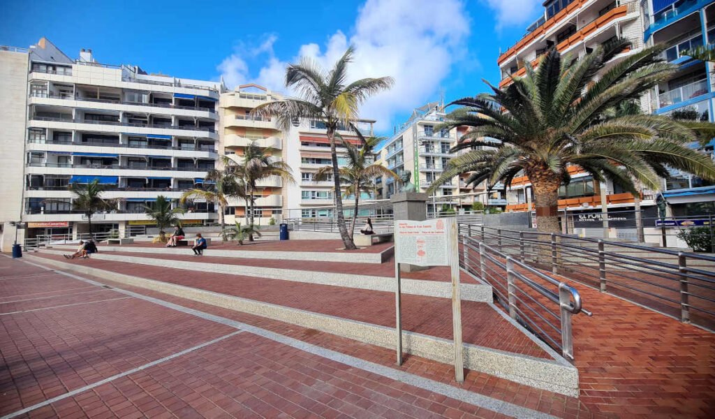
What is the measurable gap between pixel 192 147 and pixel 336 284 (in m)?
43.0

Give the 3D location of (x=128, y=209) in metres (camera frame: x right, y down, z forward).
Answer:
(-29.81, 0.05, 38.25)

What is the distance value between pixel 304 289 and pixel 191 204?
3828 centimetres

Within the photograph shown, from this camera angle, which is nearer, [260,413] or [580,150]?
[260,413]

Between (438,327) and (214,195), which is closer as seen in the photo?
(438,327)

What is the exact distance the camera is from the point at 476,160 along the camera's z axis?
10422 millimetres

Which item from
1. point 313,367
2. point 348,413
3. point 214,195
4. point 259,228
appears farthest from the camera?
point 259,228

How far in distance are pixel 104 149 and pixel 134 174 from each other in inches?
188

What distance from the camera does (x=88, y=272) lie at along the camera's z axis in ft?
45.0

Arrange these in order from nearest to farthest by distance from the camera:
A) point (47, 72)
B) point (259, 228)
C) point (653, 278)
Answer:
point (653, 278) → point (259, 228) → point (47, 72)

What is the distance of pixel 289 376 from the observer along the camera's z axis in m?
3.52

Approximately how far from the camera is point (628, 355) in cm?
357

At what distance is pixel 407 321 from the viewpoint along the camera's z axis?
4723mm

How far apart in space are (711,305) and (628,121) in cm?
509

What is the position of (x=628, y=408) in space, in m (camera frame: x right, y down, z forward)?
(2.42, 1.78, 2.62)

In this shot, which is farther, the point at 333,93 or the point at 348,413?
the point at 333,93

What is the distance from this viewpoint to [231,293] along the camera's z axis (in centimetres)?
737

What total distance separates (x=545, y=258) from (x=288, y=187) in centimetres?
4028

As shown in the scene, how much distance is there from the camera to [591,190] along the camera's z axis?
1142 inches

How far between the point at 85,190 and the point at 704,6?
52652mm

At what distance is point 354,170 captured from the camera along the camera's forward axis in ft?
65.0

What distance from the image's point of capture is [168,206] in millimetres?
26094

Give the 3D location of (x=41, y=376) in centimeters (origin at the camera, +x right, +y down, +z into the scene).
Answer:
(-406, 214, 377)
